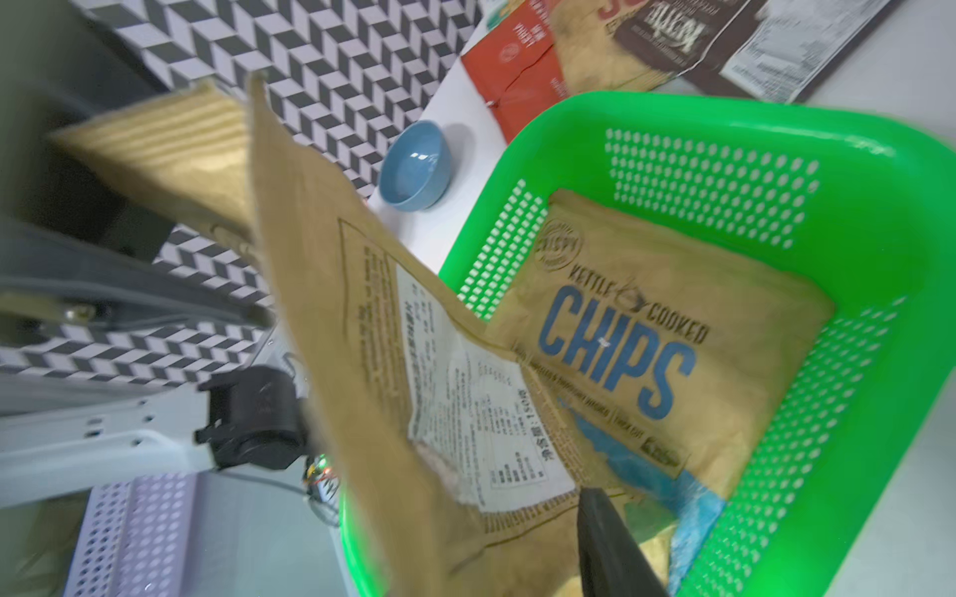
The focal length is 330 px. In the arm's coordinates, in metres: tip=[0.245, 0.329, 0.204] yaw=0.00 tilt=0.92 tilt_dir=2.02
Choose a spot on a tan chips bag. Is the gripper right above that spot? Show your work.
Tan chips bag: at (662, 330)
Going straight down, the gripper lands at: (628, 467)
Gap right in the image ≈ 0.034 m
Gap up in the image ≈ 0.083 m
Image right, in the arm's axes = (cos(yaw), sin(yaw)) = (cos(0.00), sin(0.00)) = (1.000, 0.000)
Image up, in the arm's axes = (-sin(yaw), cos(yaw)) = (0.000, 1.000)
Move = gap right * image right + gap up * image up = 0.034 * (1.000, 0.000) + 0.083 * (0.000, 1.000) = (0.034, 0.083) m
New position = tip + move = (0.245, 0.329) + (0.034, 0.083) = (0.279, 0.412) m
Distance to move = sqrt(0.034^2 + 0.083^2) = 0.090 m
Lined up (within 0.02 m)? 0.090 >= 0.02, so no
